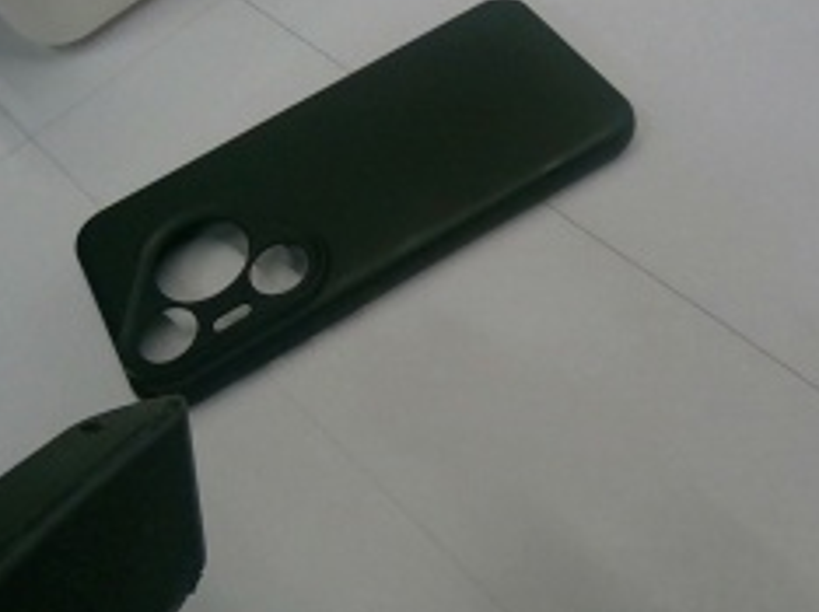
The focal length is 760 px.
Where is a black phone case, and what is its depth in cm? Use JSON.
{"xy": [481, 117], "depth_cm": 23.0}
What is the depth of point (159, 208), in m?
0.232
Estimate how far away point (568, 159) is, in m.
0.220
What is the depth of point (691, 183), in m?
0.223
